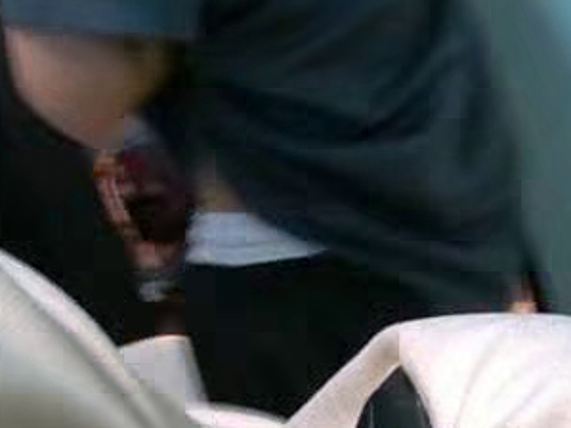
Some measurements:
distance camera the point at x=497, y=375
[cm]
8.3 centimeters
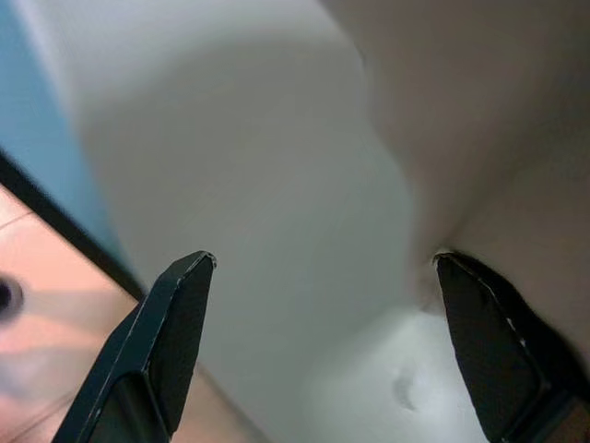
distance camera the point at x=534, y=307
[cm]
8.1 centimeters
